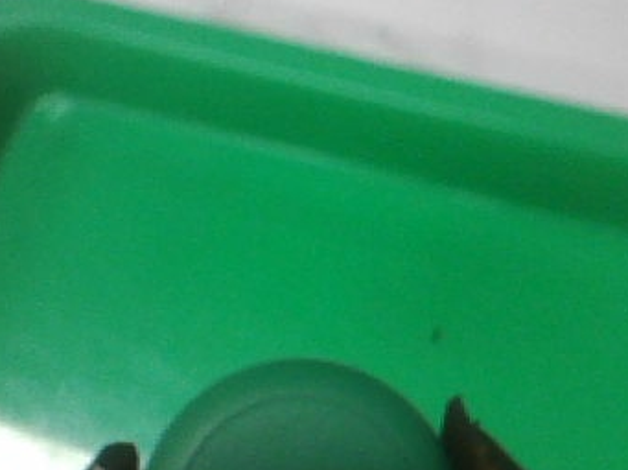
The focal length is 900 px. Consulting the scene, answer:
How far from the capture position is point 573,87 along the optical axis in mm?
287

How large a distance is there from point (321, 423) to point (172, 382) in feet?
0.504

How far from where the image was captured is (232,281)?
265 millimetres

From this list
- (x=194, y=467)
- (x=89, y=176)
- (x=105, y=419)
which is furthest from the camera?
(x=89, y=176)

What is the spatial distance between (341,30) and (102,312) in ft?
0.390

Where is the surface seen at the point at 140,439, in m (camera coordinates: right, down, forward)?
(-0.048, 0.057, 0.248)

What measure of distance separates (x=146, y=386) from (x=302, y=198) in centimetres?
7.2

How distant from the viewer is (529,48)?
0.293m

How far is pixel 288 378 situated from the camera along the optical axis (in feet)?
0.363

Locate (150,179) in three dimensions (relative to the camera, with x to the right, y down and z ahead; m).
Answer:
(-0.050, -0.017, 0.277)

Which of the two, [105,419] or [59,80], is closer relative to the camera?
[105,419]

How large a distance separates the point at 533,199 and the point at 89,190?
0.133 meters

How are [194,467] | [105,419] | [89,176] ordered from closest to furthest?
[194,467] < [105,419] < [89,176]

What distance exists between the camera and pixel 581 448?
0.246 metres

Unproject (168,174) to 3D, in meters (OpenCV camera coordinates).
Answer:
(-0.045, -0.019, 0.278)

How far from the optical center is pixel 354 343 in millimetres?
257

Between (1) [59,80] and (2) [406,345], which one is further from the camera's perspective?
(1) [59,80]

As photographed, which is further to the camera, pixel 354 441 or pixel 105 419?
pixel 105 419

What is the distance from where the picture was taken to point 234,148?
11.02 inches

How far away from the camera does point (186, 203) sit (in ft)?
0.899

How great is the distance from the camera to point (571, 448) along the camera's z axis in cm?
24.6

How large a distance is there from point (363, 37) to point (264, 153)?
0.053m

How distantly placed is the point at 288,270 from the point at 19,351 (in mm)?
81
